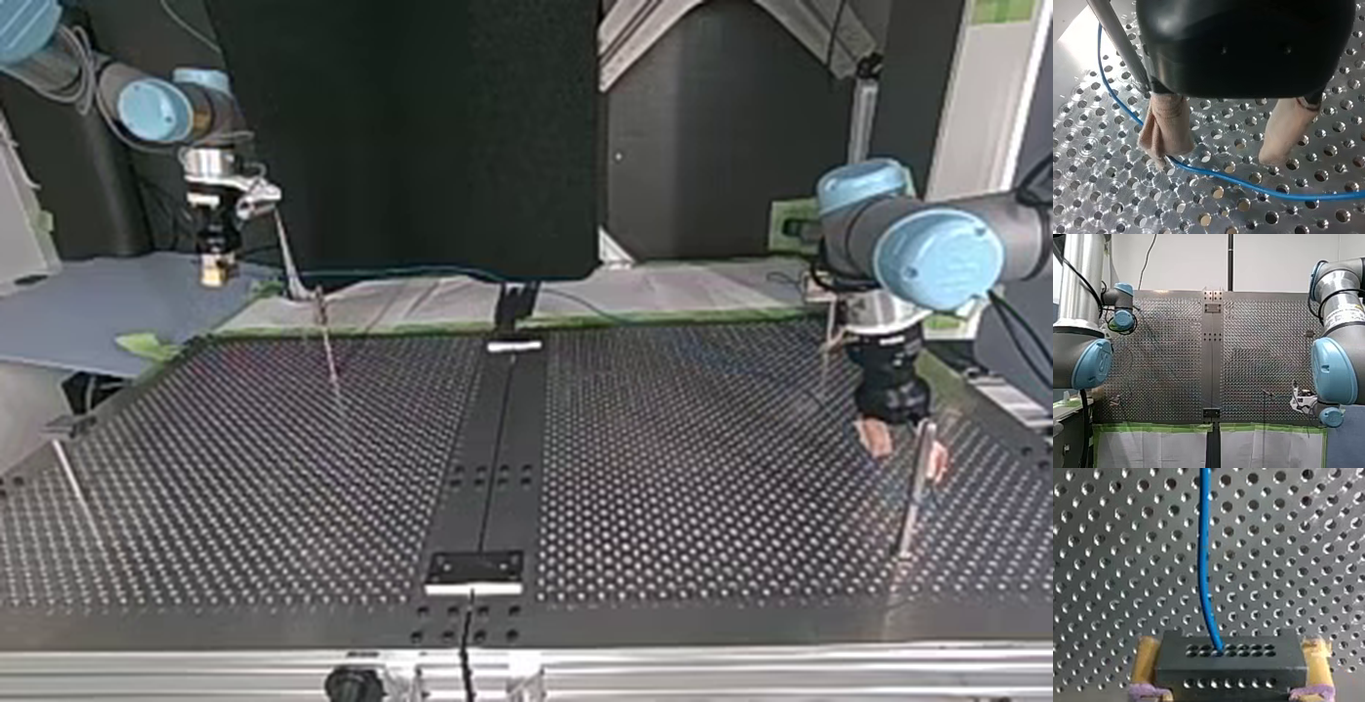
the surface at (1355,551) distance to camera (m): 0.343
the surface at (1290,591) depth estimate (m): 0.362
distance camera to the surface at (1338,583) (m): 0.357
range the surface at (1215,544) to the surface at (1118,677) (m): 0.164
measured depth of the surface at (1194,570) (m): 0.354
camera-to-surface at (1215,544) distance (m): 0.344
the surface at (1290,591) to the surface at (1060,649) straight line (m): 0.212
camera range to the surface at (1060,649) (m): 0.390
